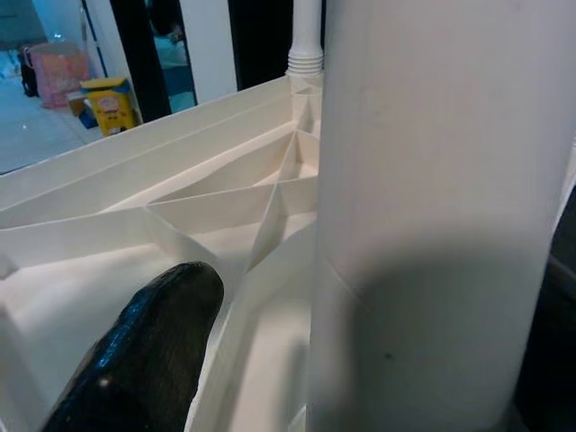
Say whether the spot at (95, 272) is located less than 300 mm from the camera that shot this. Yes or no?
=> yes
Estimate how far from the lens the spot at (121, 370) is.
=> ~6.0 cm
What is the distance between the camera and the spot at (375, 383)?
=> ~6.5 cm
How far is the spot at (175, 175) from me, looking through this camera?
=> ~31.6 cm
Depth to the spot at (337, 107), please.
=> ~6.2 cm
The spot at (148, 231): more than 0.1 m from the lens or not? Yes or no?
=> yes
